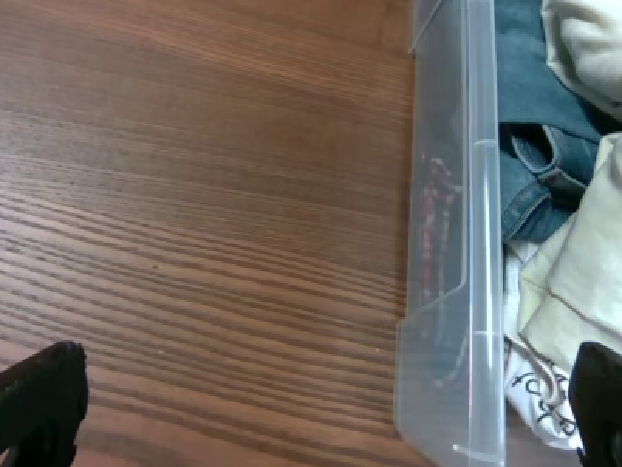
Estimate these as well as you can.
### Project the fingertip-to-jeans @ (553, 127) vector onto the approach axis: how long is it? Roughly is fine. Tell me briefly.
0.19 m more.

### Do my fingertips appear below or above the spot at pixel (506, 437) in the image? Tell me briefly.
The fingertips appear above the spot at pixel (506, 437) in the image.

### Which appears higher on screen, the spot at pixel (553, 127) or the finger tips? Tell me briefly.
The spot at pixel (553, 127) is higher in the frame.

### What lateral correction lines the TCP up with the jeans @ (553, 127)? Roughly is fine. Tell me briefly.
Roughly 0.12 m to the right.

